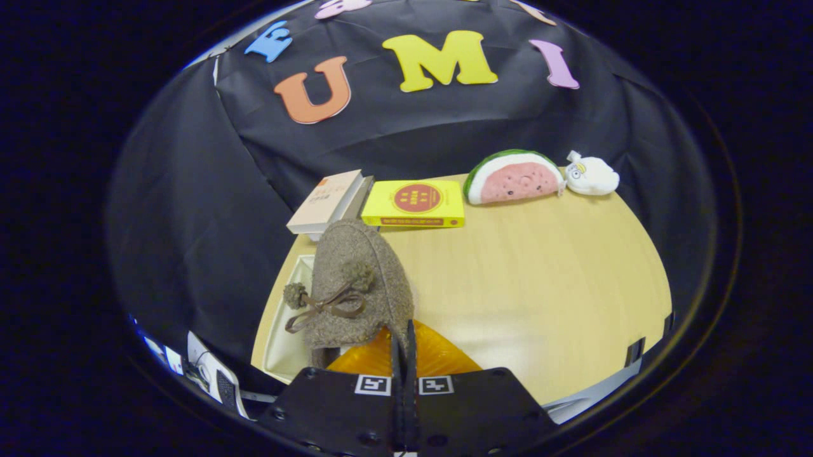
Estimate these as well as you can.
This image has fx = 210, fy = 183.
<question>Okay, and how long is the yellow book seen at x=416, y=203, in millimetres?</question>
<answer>265</answer>
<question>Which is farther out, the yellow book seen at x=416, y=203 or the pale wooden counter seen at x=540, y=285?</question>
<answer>yellow book</answer>
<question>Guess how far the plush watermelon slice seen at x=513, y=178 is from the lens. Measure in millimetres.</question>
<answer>485</answer>
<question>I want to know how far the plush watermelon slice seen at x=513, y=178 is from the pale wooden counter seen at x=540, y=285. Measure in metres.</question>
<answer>0.324</answer>
